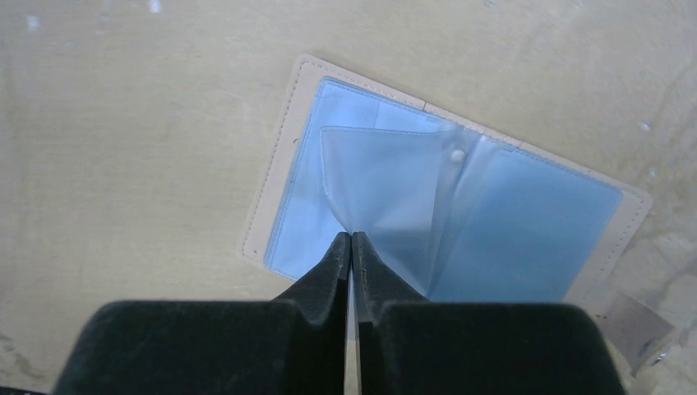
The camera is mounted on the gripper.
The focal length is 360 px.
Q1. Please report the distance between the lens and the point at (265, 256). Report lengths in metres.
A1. 0.184 metres

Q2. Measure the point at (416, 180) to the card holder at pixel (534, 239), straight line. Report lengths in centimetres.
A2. 5.9 centimetres

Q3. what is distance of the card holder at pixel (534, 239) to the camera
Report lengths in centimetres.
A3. 15.8 centimetres

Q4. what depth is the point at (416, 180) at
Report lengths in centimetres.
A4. 16.0 centimetres

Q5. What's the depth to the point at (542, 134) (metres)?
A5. 0.150 metres

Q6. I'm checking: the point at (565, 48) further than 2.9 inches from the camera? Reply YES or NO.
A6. YES

